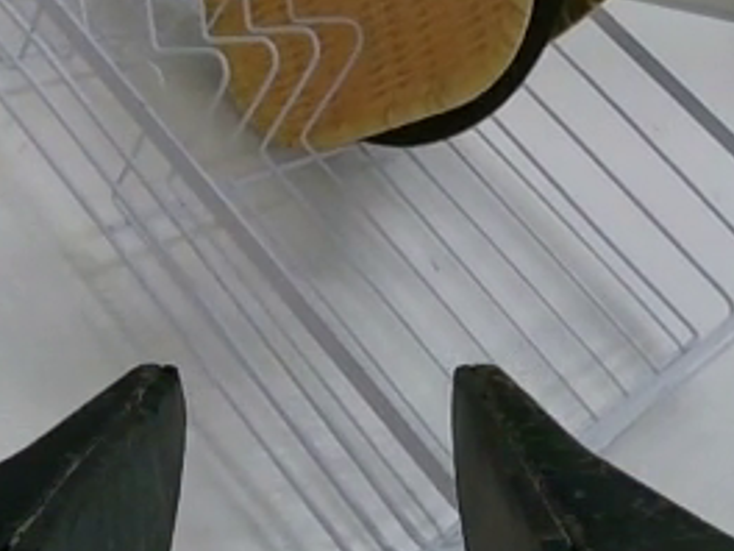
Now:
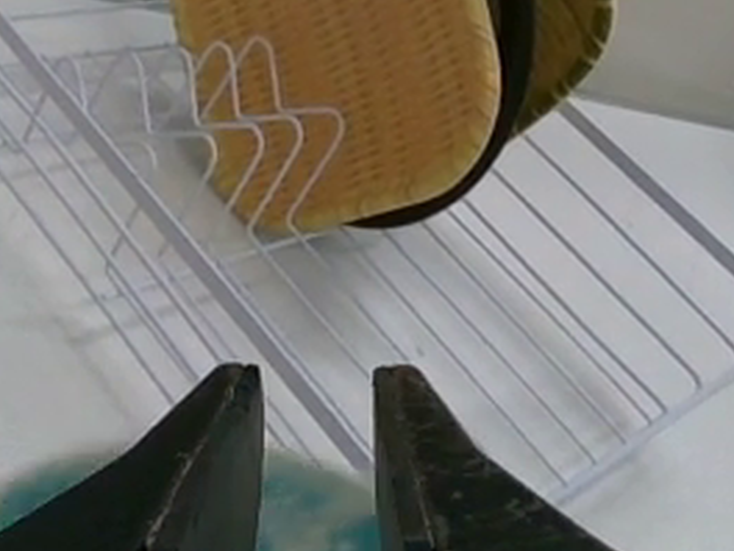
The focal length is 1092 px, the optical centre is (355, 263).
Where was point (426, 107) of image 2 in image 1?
[453, 13]
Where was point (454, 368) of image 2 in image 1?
[478, 293]
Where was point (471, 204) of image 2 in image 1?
[497, 119]
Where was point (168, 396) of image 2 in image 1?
[176, 320]
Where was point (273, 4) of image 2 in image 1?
out of view
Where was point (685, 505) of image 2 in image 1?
[714, 433]
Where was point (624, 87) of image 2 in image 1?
out of view
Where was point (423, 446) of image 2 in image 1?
on the gripper
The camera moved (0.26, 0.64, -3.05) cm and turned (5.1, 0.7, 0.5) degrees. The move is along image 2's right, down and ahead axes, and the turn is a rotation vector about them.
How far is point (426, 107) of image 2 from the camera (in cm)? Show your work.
Match in image 1: (453, 13)
Lens distortion: small
With the camera's turn undone = (453, 13) rotated by (-5.1, -0.7, -0.5) degrees = (436, 113)
Parallax in x = 436 - 426 = 10 px
Pixels from centre = 436 - 355 = 81 px
Depth = (focal length * move right - pixels from centre * move ahead) / parallax = (1092 * 0.26 - 81 * (-3.05)) / 10 = (283.92 - (-247.05)) / 10 = 530.97 / 10 = 53.1 cm
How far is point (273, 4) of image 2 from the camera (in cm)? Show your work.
Match in image 1: out of view, so can't triangulate
Estimated depth ~ 57.9 cm
